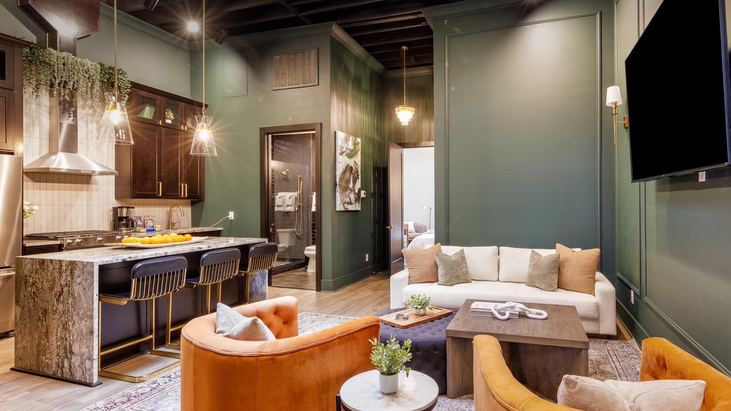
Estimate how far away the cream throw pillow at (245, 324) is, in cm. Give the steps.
Opposite edges: (216, 317), (274, 340)
Actual span ≈ 26.5 cm
Span in pixels = √((274 − 216)² + (340 − 317)²) = 62 px
Focal length ≈ 420 px
Depth = focal length × actual span ÷ span in pixels = 420 × 26.5 ÷ 62 = 179.5 cm
